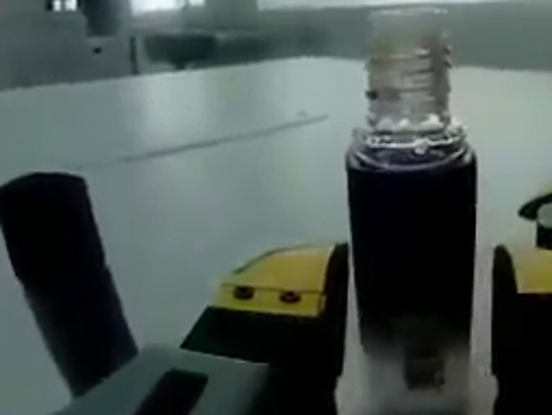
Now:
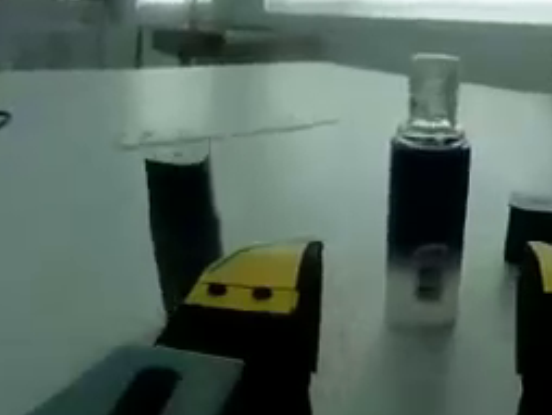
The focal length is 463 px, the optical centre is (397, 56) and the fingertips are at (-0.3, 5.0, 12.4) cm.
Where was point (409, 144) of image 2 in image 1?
[371, 161]
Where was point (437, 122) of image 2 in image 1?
[421, 121]
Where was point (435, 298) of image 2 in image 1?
[434, 385]
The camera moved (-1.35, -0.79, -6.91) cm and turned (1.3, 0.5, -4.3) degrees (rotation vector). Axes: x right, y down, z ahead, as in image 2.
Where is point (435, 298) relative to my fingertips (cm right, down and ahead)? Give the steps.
In image 1: (434, 385)
Lens distortion: too large to triangulate
Estimated depth ≈ 17.0 cm
Right of the camera ≈ 1.6 cm
Down from the camera ≈ 9.9 cm
From the fingertips = (right, down, depth) − fingertips = (1.6, 9.9, 17.0) − (-0.3, 5.0, 12.4) = (1.9, 4.9, 4.6) cm
Between the fingers? no
